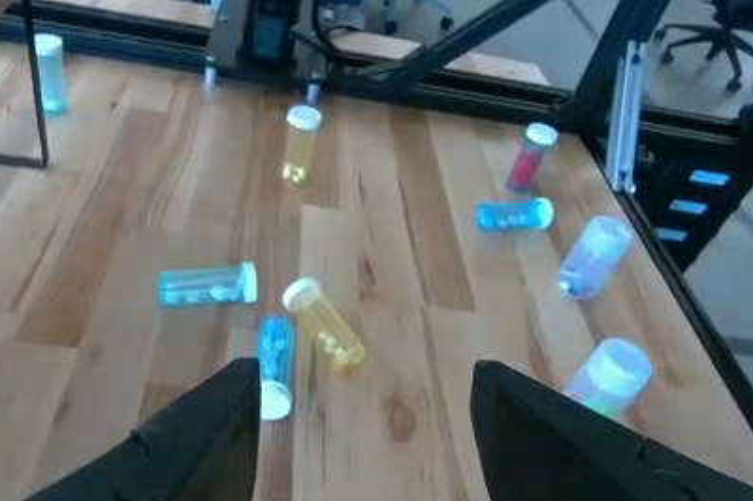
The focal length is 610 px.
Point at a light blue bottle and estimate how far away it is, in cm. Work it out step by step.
Location: (503, 215)
Edges: (476, 217), (552, 213)
Apparent span = sqrt((552 - 476)^2 + (217 - 213)^2) = 76 px
Real span ≈ 6.8 cm
Distance = focal length * real span / apparent span = 610 * 6.8 / 76 = 54.6 cm
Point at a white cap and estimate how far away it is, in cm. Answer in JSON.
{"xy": [304, 117], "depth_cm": 48.6}
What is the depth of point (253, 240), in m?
0.464
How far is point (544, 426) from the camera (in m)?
0.080
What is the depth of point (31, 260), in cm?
40.9
